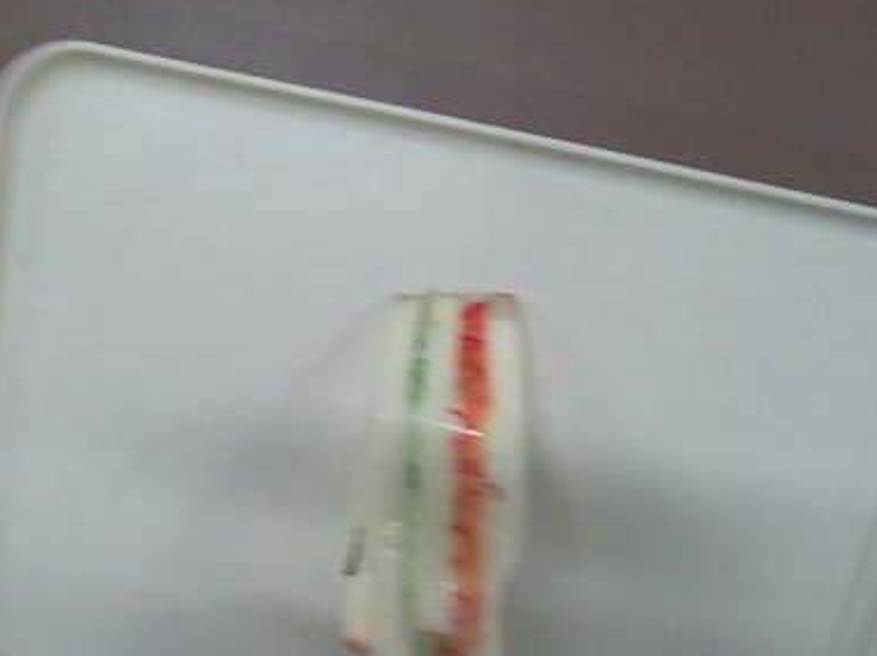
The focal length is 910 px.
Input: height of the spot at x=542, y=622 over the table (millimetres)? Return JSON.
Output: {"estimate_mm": 0}
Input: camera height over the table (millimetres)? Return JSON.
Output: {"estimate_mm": 349}
